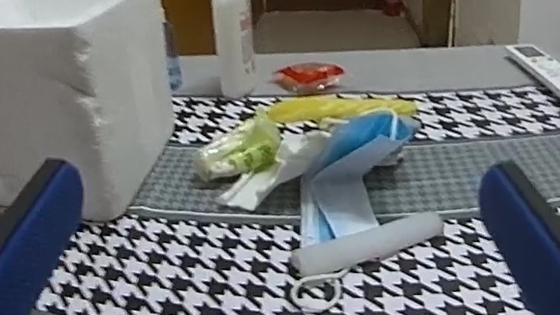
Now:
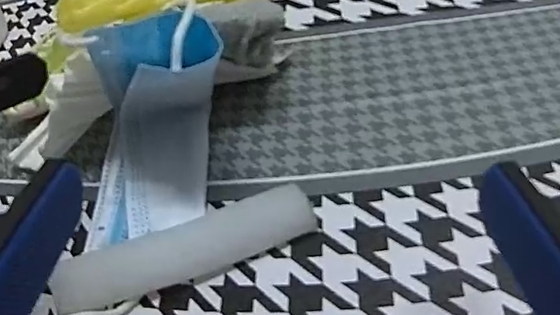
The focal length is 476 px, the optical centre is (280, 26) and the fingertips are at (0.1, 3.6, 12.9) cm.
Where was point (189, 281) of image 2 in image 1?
[376, 258]
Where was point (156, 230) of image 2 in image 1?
[353, 233]
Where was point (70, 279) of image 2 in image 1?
[305, 259]
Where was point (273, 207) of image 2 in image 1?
[421, 221]
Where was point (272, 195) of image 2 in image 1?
[418, 216]
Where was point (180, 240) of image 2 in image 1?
[369, 237]
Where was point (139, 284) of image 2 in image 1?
[348, 260]
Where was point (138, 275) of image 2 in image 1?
[347, 256]
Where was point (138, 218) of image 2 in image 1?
[339, 228]
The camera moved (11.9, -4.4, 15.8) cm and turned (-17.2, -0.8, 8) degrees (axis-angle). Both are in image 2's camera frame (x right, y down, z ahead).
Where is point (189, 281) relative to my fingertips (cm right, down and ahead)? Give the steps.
In image 1: (376, 258)
Lens distortion: too large to triangulate
Depth ≈ 16.1 cm
Right of the camera ≈ -3.5 cm
Down from the camera ≈ 9.7 cm
Offset = (right, down, depth) − fingertips = (-3.5, 9.7, 16.1) − (0.1, 3.6, 12.9) = (-3.6, 6.1, 3.2) cm
If I closed now, would that point be between the fingertips? no
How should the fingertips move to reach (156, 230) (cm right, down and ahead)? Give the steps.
In image 1: (353, 233)
Lens distortion: too large to triangulate
Depth ≈ 17.0 cm
Right of the camera ≈ -4.9 cm
Down from the camera ≈ 8.0 cm
Offset = (right, down, depth) − fingertips = (-4.9, 8.0, 17.0) − (0.1, 3.6, 12.9) = (-5.0, 4.4, 4.1) cm
If I closed now, would that point be between the fingertips? no
